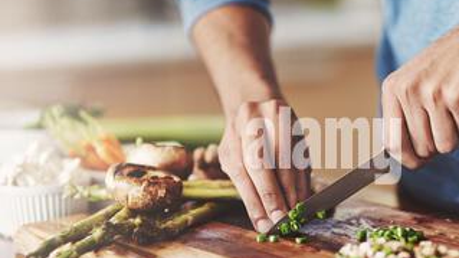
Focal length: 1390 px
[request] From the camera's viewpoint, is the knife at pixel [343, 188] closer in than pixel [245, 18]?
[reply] Yep.
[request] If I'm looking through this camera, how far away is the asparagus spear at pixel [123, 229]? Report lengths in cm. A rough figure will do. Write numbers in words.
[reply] One hundred twenty-four centimetres.
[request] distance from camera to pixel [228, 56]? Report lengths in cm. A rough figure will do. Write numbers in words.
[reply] One hundred forty-eight centimetres.
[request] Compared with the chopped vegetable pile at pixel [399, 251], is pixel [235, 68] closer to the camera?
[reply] Nope.
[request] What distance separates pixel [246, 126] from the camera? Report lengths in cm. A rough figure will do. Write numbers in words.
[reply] One hundred thirty-six centimetres.
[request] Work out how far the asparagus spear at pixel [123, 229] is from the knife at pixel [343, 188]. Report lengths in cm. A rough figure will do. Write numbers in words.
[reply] Twenty-one centimetres.
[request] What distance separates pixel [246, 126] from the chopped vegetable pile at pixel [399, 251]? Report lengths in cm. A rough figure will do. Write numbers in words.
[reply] Twenty-six centimetres.
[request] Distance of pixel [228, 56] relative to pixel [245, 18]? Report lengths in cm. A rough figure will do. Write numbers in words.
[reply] Eight centimetres.
